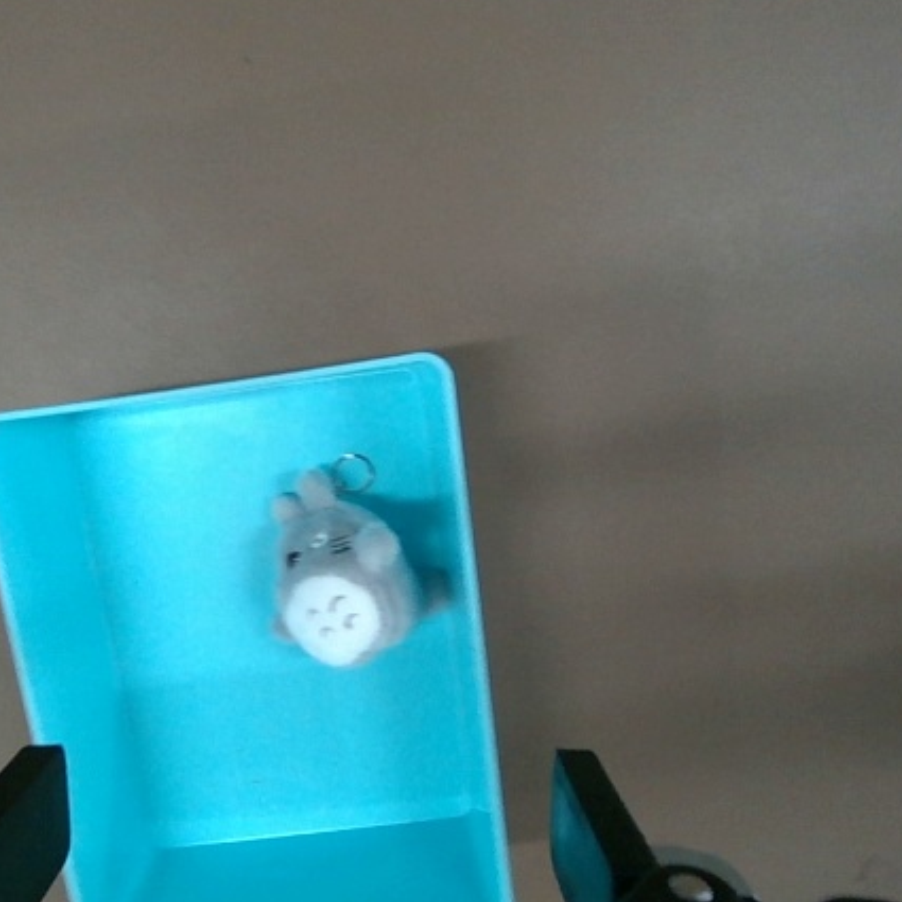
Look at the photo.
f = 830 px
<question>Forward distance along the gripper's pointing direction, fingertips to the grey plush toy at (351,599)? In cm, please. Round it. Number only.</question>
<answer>28</answer>
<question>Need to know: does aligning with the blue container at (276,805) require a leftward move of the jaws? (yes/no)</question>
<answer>Yes.</answer>
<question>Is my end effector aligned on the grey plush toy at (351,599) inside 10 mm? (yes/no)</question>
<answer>No.</answer>
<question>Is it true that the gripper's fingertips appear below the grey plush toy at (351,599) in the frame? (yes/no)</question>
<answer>Yes.</answer>
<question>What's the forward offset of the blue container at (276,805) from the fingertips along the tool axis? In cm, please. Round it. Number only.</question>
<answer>37</answer>
